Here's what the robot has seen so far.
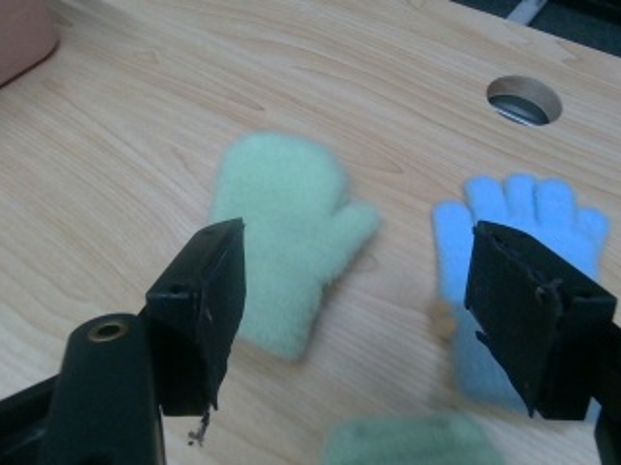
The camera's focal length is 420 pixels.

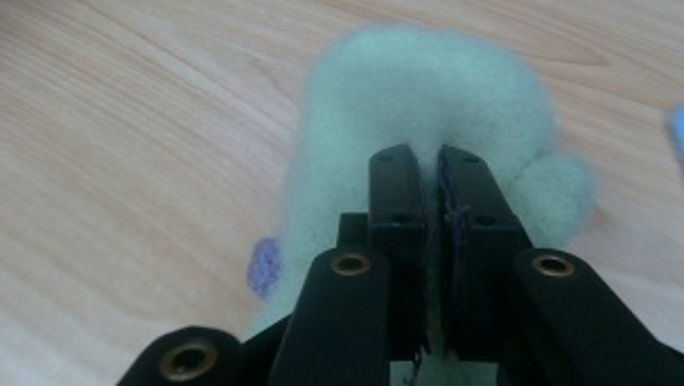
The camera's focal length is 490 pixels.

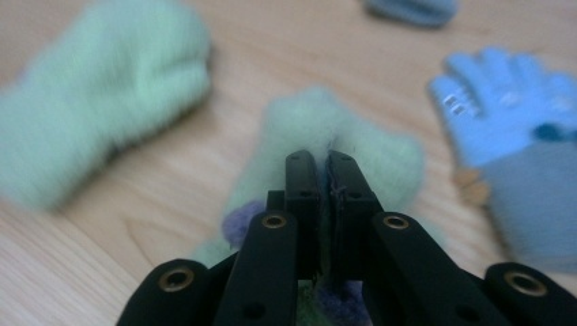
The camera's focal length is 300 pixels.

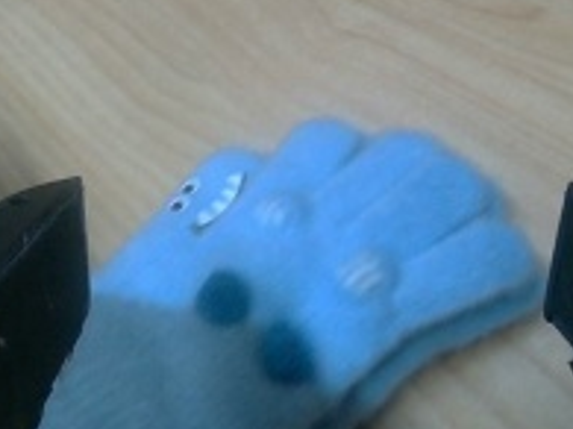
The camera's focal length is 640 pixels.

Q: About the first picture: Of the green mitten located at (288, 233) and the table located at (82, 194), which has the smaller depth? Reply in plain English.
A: That's the green mitten.
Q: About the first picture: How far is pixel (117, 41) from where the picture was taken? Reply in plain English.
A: Roughly 31.0 centimeters from the viewpoint.
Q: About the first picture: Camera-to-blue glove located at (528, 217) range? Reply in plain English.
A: 21.7 centimeters.
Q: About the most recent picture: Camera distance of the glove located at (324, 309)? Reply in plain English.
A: 15.1 centimeters from the camera.
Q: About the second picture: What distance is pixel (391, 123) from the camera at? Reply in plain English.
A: Close to 10.2 centimeters.
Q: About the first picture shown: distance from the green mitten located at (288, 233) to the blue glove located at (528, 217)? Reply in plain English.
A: Looks like 12.5 centimeters.
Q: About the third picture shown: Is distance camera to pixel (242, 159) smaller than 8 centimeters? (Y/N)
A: N
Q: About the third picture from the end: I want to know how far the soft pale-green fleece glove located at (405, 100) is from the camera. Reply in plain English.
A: Roughly 10.2 centimeters.
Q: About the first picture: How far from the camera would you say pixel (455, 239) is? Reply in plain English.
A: About 21.5 centimeters.
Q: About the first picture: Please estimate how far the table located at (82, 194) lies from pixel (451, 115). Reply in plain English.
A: Close to 22.8 centimeters.
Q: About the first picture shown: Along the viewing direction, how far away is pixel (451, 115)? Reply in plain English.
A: 27.3 centimeters, roughly.
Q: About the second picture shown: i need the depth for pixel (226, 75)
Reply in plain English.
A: 19.3 centimeters.
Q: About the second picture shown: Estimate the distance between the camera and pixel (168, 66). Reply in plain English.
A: I'd estimate 19.8 centimeters.
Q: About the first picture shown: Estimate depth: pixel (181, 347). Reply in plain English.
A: 7.0 centimeters, roughly.
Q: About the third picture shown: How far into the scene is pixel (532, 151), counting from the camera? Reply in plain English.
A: Pixel (532, 151) sits about 13.6 centimeters away.
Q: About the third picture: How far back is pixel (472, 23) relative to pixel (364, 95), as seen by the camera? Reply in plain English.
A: 4.5 centimeters, approximately.
